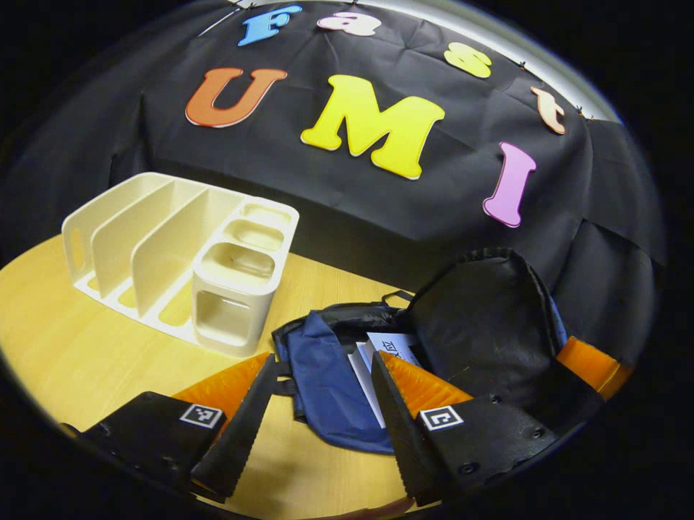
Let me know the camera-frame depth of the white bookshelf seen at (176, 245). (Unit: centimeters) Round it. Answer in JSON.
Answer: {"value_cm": 30}
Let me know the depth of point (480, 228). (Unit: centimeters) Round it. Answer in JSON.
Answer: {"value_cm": 58}
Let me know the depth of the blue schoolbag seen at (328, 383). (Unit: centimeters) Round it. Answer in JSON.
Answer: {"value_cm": 25}
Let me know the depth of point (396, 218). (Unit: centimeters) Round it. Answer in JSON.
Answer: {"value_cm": 60}
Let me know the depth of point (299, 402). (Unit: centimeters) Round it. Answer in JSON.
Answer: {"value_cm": 22}
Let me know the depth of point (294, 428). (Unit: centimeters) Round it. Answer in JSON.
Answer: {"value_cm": 20}
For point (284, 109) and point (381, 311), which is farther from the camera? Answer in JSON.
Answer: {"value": "point (284, 109)"}
